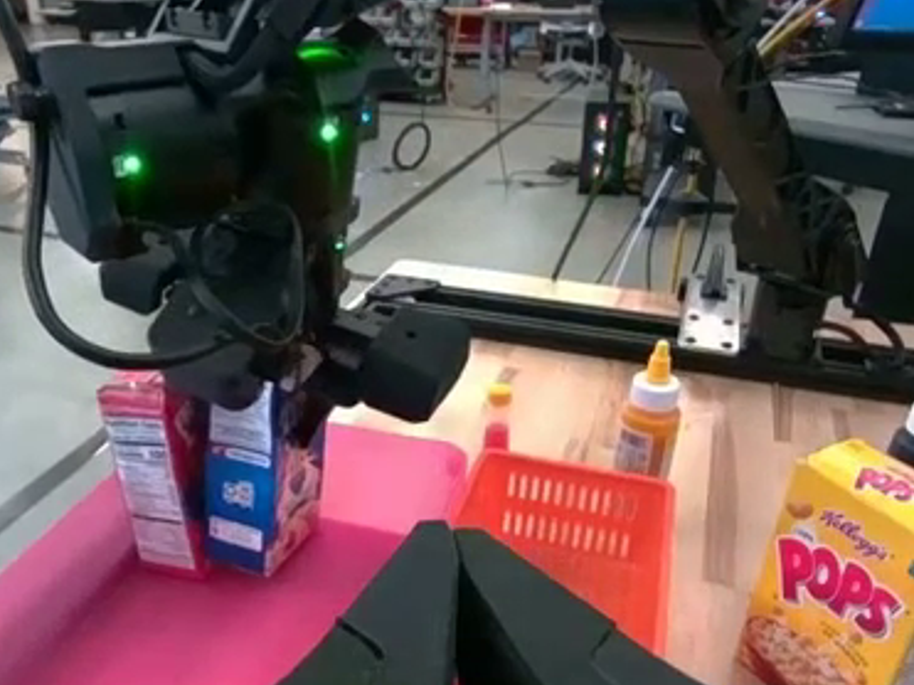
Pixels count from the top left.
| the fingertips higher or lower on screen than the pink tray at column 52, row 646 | higher |
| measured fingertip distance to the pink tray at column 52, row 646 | 36.3 centimetres |
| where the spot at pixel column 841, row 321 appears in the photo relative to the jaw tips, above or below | above |
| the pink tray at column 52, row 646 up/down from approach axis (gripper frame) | down: 19.5 centimetres |
